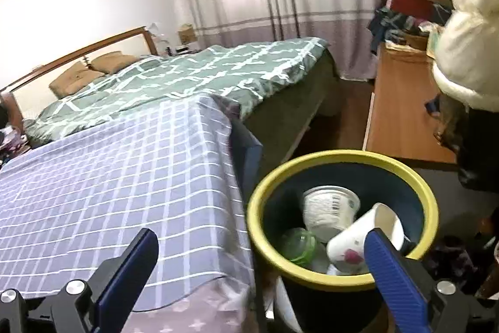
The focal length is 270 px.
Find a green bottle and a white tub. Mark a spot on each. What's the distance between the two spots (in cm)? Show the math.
Green bottle: at (300, 245), depth ≈ 35.8 cm
White tub: at (329, 210), depth ≈ 36.5 cm
Gap across the image ≈ 6.3 cm
Depth gap = 36.5 − 35.8 = 0.7 cm
Distance = √(gap across the image² + depth gap²) = √(6.3² + 0.7²) = 6.3 cm
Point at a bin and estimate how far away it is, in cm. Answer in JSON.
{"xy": [429, 205], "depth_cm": 27.5}
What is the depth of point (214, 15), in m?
3.079
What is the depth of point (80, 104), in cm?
173.6
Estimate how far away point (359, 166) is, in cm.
39.4
